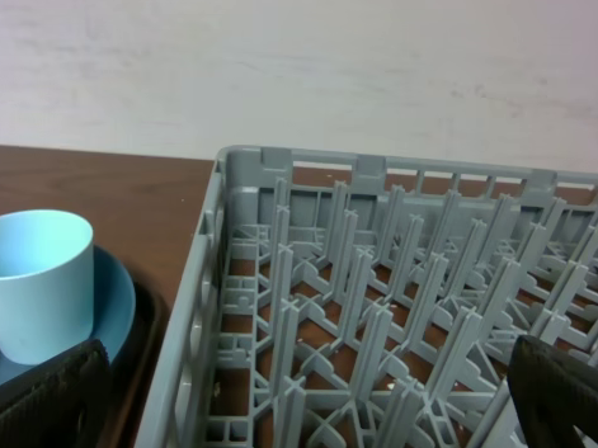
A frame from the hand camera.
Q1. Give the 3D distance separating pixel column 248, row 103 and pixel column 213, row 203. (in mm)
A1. 315 millimeters.

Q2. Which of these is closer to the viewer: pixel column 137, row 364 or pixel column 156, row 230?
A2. Pixel column 137, row 364.

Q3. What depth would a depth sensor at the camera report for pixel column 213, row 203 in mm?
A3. 295 millimeters.

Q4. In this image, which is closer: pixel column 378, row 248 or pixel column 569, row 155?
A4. Pixel column 378, row 248.

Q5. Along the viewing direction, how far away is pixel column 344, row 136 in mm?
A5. 607 millimeters.

